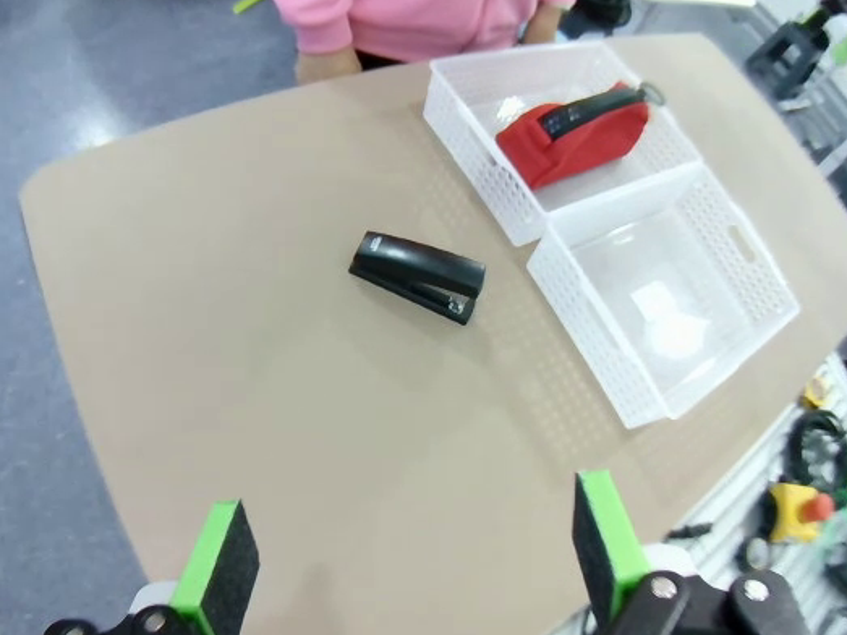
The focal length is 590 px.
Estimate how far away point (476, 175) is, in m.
0.59
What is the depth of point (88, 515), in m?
1.24
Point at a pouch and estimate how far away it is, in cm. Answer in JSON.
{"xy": [572, 133], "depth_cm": 54.1}
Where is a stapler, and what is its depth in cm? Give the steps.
Position in the image: (417, 279)
Edge pixels: (359, 246), (477, 296)
Apparent size = √((477 - 359)² + (296 - 246)²) = 128 px
Actual size ≈ 11.1 cm
Distance from the camera = focal length × actual size / apparent size = 590 × 11.1 / 128 = 51.2 cm
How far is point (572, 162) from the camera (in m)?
0.60
